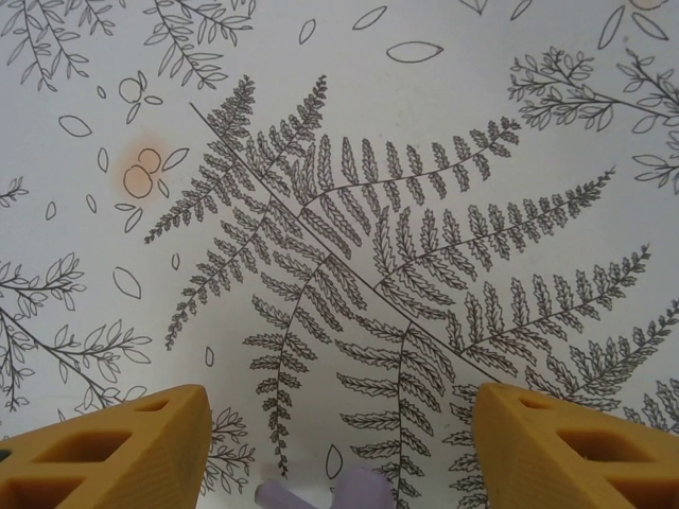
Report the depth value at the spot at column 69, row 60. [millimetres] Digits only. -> 113
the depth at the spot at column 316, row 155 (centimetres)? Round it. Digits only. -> 10
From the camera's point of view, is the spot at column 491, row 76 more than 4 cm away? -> yep
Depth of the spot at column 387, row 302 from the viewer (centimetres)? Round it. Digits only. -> 10
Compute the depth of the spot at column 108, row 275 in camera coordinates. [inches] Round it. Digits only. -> 4
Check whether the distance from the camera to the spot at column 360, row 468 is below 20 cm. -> yep
